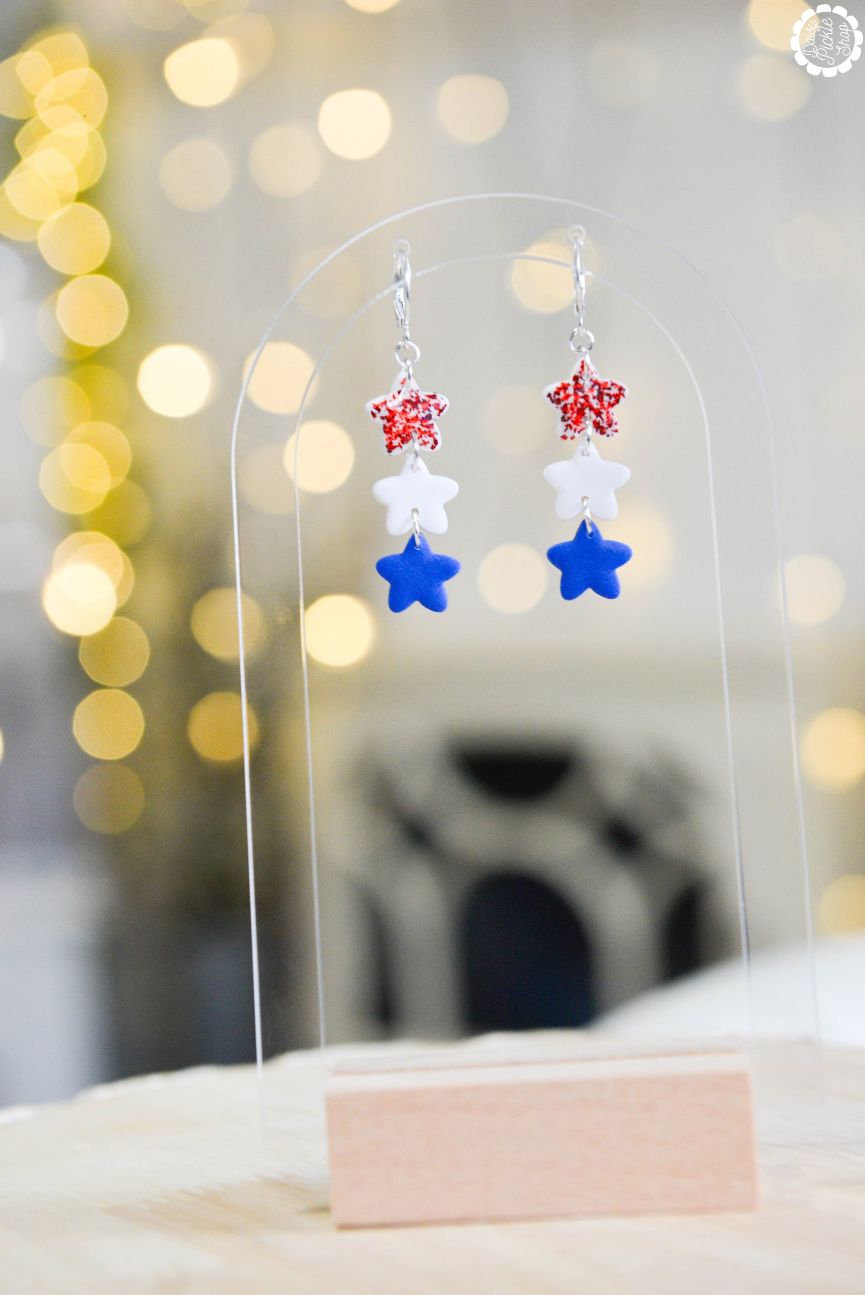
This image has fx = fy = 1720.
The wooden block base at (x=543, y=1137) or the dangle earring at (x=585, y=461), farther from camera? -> the dangle earring
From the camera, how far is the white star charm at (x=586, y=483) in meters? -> 0.304 meters
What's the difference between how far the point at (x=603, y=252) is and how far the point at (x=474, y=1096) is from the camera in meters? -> 0.084 meters
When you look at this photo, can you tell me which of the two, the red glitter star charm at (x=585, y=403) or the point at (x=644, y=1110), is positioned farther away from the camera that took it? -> the red glitter star charm at (x=585, y=403)
